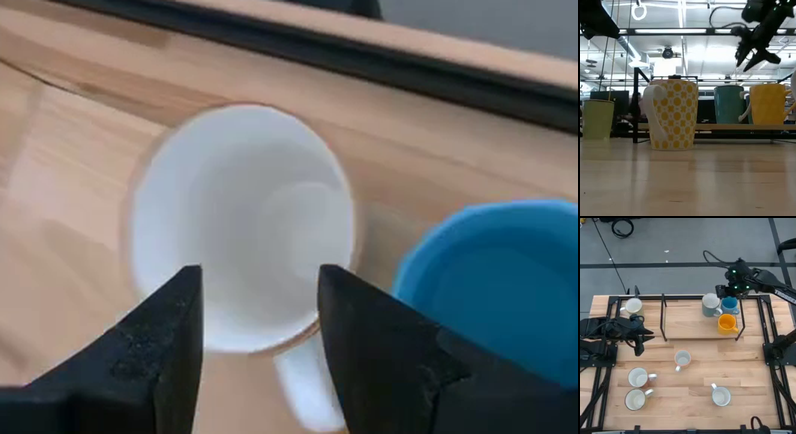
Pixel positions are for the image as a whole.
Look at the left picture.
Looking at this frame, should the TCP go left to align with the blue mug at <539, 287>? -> No
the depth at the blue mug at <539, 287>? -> ~9.0 inches
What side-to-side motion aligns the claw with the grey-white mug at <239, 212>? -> Left: 0.1 inches
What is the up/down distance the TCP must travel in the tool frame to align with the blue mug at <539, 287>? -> Down: 2.5 inches
